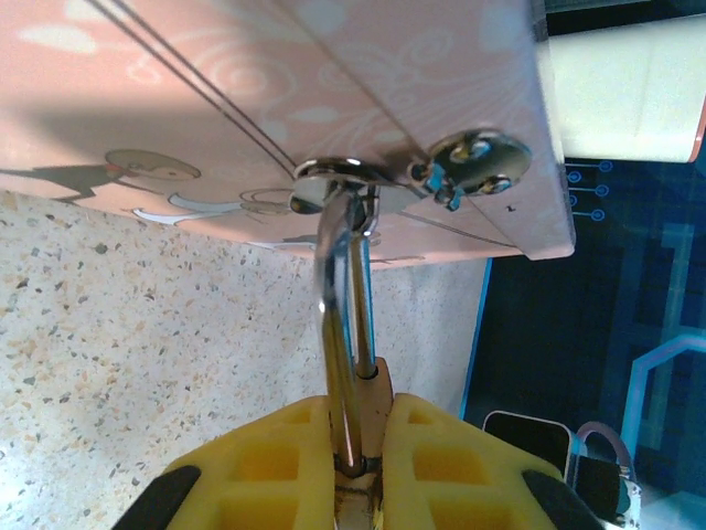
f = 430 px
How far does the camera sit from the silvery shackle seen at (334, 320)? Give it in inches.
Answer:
2.4
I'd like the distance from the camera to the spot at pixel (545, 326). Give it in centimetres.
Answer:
62.8
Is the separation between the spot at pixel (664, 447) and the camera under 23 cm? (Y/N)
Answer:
N.
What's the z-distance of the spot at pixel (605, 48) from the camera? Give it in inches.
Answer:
16.1
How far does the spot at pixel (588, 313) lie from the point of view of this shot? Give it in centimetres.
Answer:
60.4
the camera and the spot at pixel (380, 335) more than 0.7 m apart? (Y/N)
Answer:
N.
